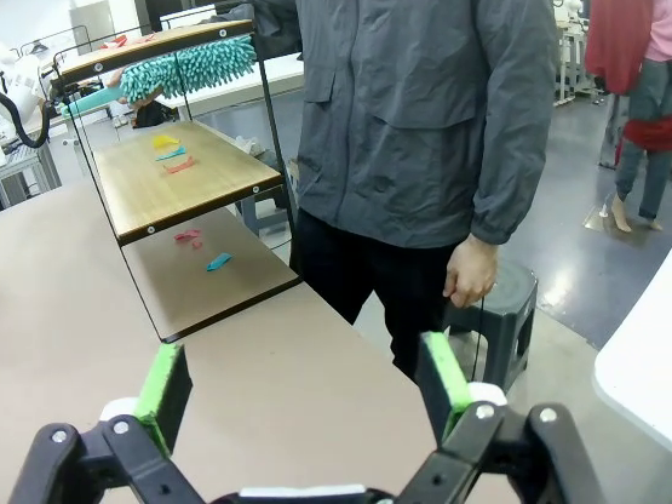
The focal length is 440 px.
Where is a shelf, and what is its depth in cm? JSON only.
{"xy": [212, 184], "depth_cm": 51.6}
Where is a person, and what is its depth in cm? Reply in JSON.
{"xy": [417, 104], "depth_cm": 54.8}
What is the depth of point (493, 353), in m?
1.082
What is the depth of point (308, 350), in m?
0.481
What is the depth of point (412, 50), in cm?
51.7
